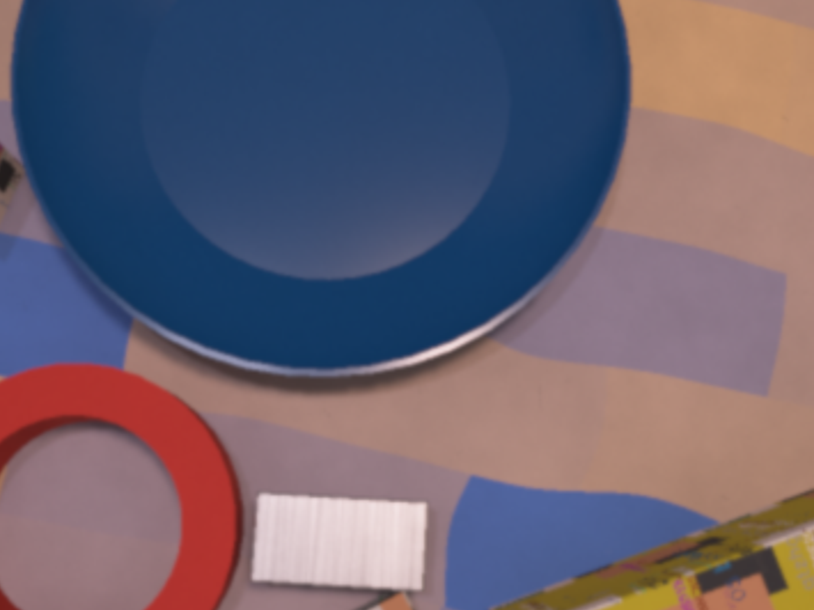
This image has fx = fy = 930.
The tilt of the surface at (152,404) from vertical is 90 degrees.
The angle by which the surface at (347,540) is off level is 0 degrees.
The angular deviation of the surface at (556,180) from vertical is 59 degrees.
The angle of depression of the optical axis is 78 degrees.
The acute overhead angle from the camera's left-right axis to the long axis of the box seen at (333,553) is 3 degrees.
